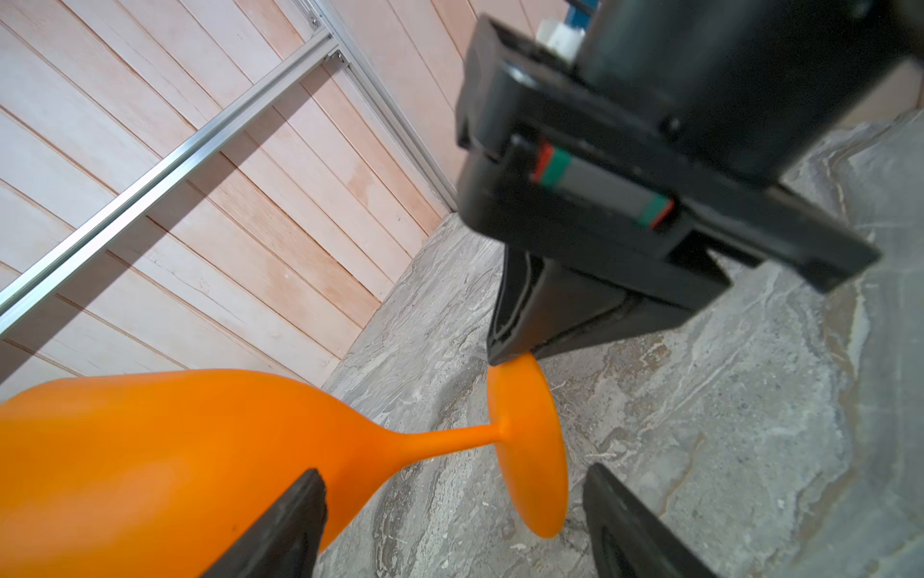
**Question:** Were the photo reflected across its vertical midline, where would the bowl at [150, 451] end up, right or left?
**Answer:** right

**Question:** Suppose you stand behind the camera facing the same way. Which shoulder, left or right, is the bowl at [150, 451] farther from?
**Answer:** right

